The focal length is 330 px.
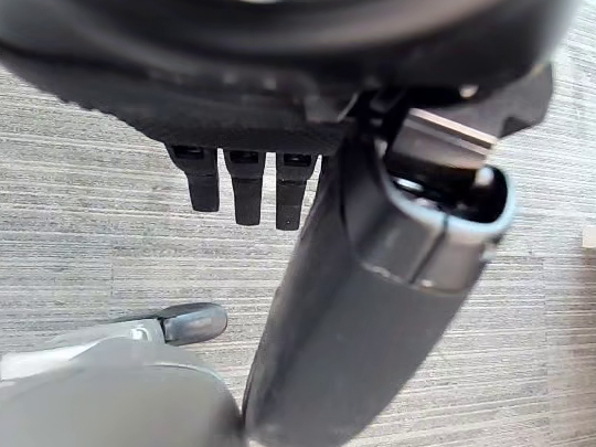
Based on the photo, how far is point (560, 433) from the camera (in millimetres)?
770

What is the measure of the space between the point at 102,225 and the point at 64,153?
14.0 cm

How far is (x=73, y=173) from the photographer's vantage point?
0.592 m

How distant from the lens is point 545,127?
0.897m

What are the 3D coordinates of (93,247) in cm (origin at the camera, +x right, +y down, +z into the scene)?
(-35.5, 4.3, 58.3)

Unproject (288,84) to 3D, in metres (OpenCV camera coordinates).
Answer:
(-0.001, -0.021, 0.052)

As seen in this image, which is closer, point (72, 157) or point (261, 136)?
point (261, 136)

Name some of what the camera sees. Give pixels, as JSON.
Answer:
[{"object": "grey striped floor", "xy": [43, 224]}]

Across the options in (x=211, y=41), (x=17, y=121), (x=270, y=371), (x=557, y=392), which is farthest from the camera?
(x=557, y=392)

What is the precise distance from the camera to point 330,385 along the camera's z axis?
61 millimetres

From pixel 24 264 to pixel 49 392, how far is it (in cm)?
57.8

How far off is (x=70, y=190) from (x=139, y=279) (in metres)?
0.193

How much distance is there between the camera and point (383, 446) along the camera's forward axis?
0.662m

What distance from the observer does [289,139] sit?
3.28 inches

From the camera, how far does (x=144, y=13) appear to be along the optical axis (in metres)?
0.043

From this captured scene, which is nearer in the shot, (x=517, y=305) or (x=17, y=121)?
(x=17, y=121)

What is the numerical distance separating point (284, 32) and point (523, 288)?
949 mm

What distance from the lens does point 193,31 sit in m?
0.045
